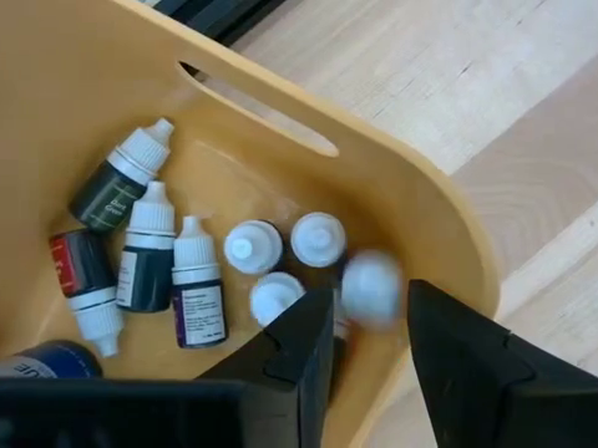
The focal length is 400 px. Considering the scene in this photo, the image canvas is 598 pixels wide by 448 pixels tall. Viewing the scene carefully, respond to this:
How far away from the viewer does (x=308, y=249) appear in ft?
0.444

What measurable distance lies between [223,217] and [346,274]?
2.18 inches

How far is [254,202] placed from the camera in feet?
0.525

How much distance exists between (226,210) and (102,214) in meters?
0.044

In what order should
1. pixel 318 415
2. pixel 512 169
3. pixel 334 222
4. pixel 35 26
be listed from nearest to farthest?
1. pixel 318 415
2. pixel 35 26
3. pixel 334 222
4. pixel 512 169

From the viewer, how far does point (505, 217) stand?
0.525ft

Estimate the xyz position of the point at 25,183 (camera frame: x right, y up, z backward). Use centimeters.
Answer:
(-8.9, 1.3, -13.5)

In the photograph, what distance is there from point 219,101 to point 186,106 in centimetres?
1.9

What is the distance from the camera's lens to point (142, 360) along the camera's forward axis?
0.524ft

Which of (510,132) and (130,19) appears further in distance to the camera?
(510,132)

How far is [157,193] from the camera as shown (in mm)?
153

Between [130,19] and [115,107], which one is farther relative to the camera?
[115,107]

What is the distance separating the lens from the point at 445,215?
0.295 ft

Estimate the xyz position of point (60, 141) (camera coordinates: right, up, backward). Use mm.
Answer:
(-78, 27, -136)

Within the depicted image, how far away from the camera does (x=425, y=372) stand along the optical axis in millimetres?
86

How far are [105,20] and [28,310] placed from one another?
11.3 centimetres

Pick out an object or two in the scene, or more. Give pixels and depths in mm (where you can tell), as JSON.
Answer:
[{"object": "food coloring bottles", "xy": [178, 270], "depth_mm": 148}, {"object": "yellow-orange tray", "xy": [466, 243], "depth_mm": 86}, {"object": "bigger blue-labelled bottle", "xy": [11, 372]}]

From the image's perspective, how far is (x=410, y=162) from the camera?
0.085 meters
